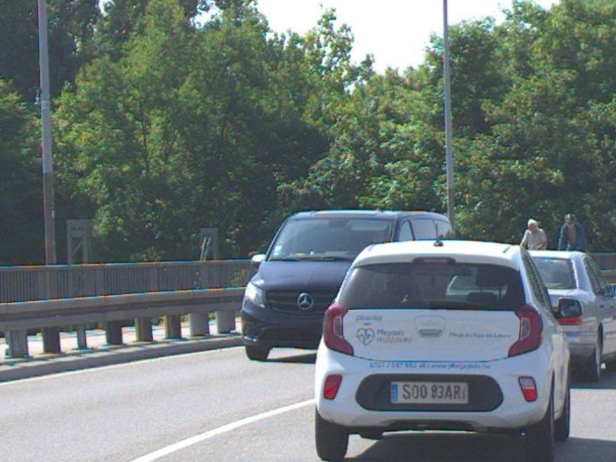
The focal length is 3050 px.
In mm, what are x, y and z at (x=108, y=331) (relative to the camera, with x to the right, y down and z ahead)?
(-2473, 1243, 37899)

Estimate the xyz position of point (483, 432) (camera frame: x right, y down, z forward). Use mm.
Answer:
(1141, 1306, 19821)

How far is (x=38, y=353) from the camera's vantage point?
35024 mm

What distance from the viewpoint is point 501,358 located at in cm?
1959

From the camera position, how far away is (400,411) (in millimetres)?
19594

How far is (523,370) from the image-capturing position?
19.6 meters

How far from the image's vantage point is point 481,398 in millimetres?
19612

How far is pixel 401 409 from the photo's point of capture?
19566 mm

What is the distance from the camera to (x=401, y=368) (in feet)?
64.4

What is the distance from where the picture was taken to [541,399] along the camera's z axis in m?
19.2

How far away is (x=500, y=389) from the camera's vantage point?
1950cm
